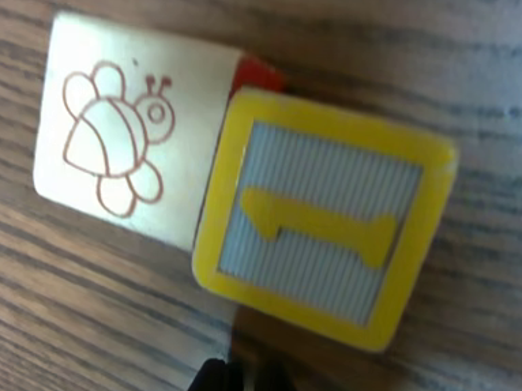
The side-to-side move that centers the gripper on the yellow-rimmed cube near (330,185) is 1.4 centimetres to the right.
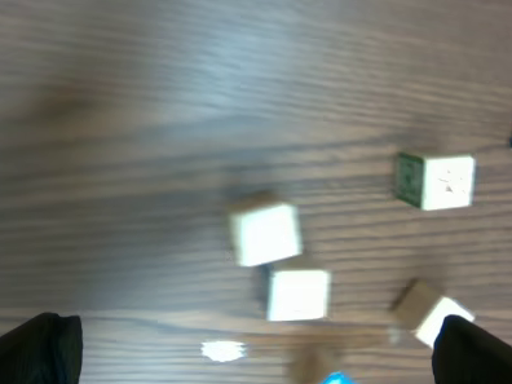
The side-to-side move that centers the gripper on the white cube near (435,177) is 10.8 centimetres to the right.
